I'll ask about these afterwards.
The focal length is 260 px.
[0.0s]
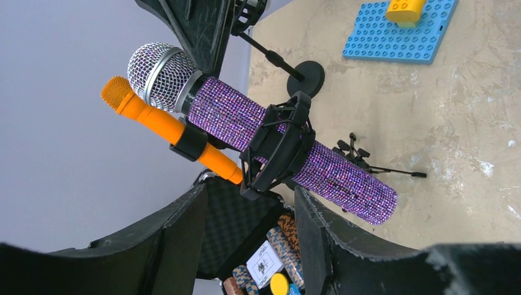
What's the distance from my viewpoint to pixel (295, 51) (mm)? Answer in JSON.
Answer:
{"value_mm": 746}
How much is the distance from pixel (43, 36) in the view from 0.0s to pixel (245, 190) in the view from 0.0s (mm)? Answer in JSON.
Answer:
{"value_mm": 581}
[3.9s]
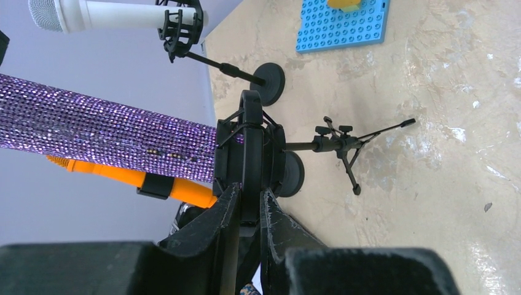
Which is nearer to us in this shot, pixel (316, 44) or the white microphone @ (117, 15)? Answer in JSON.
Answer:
{"value": "white microphone @ (117, 15)"}
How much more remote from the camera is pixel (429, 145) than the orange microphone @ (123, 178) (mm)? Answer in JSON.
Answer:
{"value_mm": 76}
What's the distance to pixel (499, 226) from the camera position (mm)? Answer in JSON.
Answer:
{"value_mm": 360}
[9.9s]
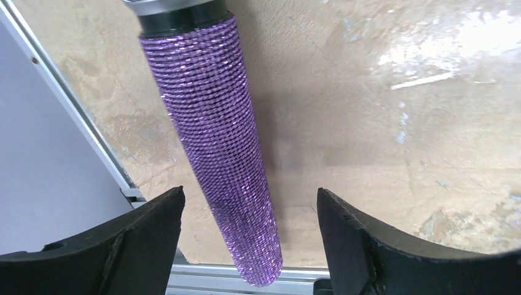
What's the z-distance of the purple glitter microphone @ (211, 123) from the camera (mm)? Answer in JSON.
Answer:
{"value_mm": 113}
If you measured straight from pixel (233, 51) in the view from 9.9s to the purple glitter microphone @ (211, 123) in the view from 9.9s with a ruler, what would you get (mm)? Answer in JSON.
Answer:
{"value_mm": 31}
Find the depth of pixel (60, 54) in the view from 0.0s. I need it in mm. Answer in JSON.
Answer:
{"value_mm": 527}
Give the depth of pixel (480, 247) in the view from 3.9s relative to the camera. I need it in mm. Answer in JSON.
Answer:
{"value_mm": 373}
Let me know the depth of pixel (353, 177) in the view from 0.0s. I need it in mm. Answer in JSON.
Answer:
{"value_mm": 210}
